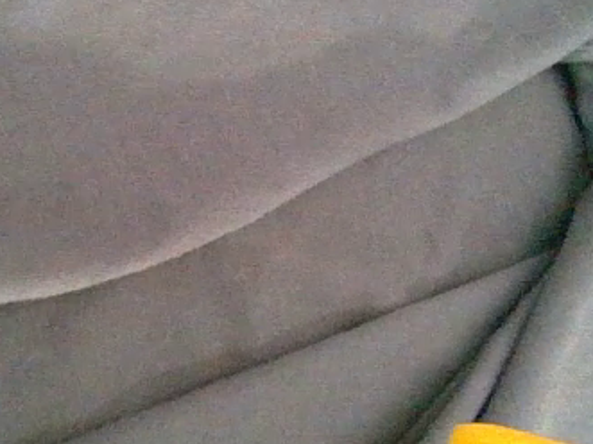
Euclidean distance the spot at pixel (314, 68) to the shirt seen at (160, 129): 4.9cm.
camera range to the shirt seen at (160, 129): 17.8cm.
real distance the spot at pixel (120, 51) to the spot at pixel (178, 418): 9.4cm.
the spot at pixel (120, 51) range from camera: 17.4cm.
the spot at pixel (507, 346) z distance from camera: 22.2cm.
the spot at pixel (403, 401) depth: 20.7cm.
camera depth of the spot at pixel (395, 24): 21.2cm.
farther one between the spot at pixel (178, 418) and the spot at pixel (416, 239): The spot at pixel (416, 239).
